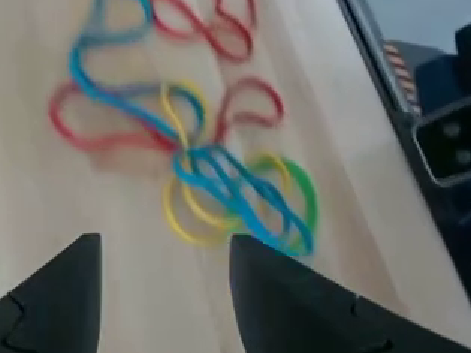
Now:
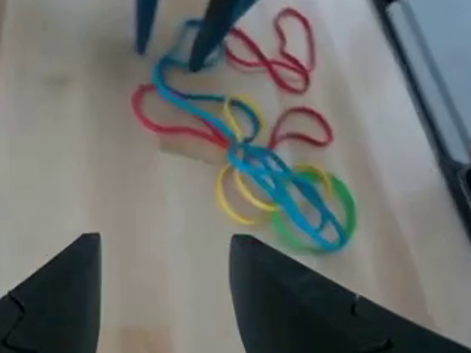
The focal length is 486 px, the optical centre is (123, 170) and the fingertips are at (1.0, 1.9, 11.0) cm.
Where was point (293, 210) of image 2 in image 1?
[252, 218]
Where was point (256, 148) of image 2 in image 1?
[203, 147]
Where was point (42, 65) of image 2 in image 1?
out of view
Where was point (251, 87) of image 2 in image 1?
[189, 64]
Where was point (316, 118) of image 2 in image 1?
[264, 90]
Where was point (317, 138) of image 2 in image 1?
[267, 115]
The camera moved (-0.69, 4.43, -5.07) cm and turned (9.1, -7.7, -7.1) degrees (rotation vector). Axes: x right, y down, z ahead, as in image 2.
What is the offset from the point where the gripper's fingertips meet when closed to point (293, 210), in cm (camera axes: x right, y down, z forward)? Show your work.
Same point in image 1: (252, 218)
Lens distortion: small
Without the rotation = (252, 218) rotated by (-9.1, 7.7, 7.1) degrees = (318, 323)
Disparity in y = 323 - 210 = 113 px
Pixels from centre = 323 - 170 = 153 px
Depth = (focal length · move down - pixels from centre · move ahead) / disparity = (486 · 4.43 - 153 · (-5.07)) / 113 = (2152.98 - (-775.71)) / 113 = 2928.69 / 113 = 25.9 cm
Right of the camera = (x - centre x) · depth / focal length = (293 - 123) · 25.9 / 486 = 9.1 cm
Down from the camera = (y - centre y) · depth / focal length = (210 - 170) · 25.9 / 486 = 2.1 cm
Offset = (right, down, depth) - fingertips = (9.1, 2.1, 25.9) - (1.0, 1.9, 11.0) = (8.1, 0.2, 14.9) cm
Between the fingers? no
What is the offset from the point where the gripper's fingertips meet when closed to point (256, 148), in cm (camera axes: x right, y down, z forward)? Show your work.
Same point in image 1: (203, 147)
Lens distortion: small
Without the rotation = (203, 147) rotated by (-9.1, 7.7, 7.1) degrees = (270, 240)
Disparity in y = 240 - 148 = 92 px
Pixels from centre = 240 - 170 = 70 px
Depth = (focal length · move down - pixels from centre · move ahead) / disparity = (486 · 4.43 - 70 · (-5.07)) / 92 = (2152.98 - (-354.9)) / 92 = 2507.88 / 92 = 27.3 cm
Right of the camera = (x - centre x) · depth / focal length = (256 - 123) · 27.3 / 486 = 7.5 cm
Down from the camera = (y - centre y) · depth / focal length = (148 - 170) · 27.3 / 486 = -1.2 cm
Offset = (right, down, depth) - fingertips = (7.5, -1.2, 27.3) - (1.0, 1.9, 11.0) = (6.5, -3.1, 16.3) cm
Between the fingers? no
